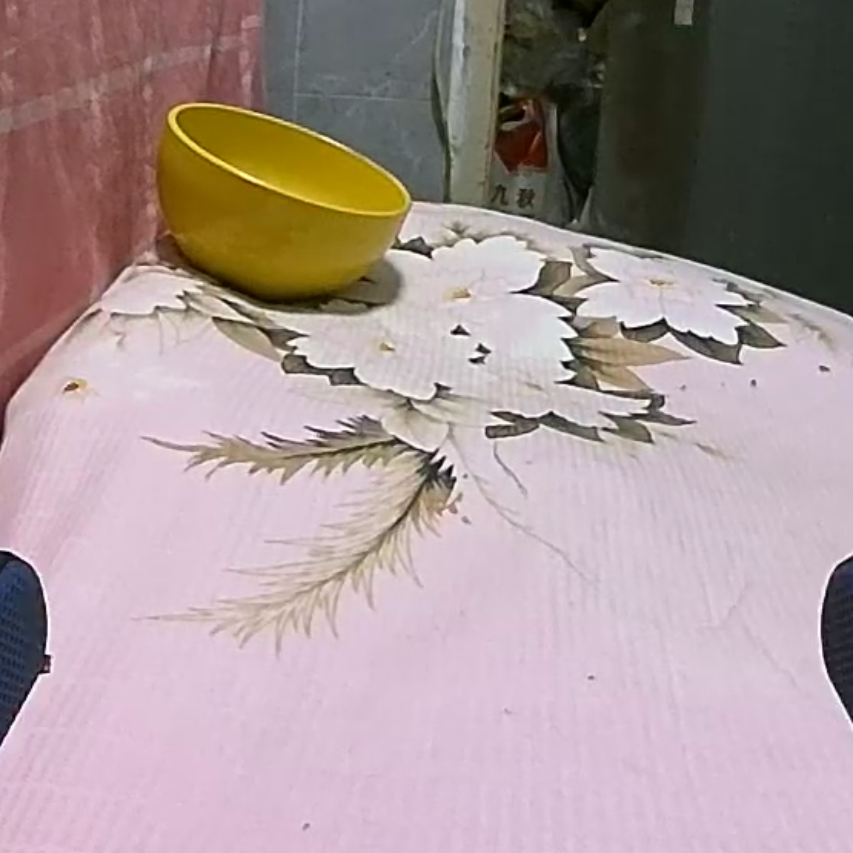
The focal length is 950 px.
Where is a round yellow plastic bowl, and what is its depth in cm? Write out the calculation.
Position in the image: (282, 199)
Endpoints: (157, 159), (383, 256)
Size in pixels = sqrt((383 - 157)^2 + (256 - 159)^2) = 246 px
Actual size ≈ 12.5 cm
Depth = focal length * actual size / size in pixels = 950 * 12.5 / 246 = 48.3 cm
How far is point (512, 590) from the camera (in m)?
0.277
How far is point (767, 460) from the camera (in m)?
0.385
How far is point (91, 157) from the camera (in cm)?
43.4
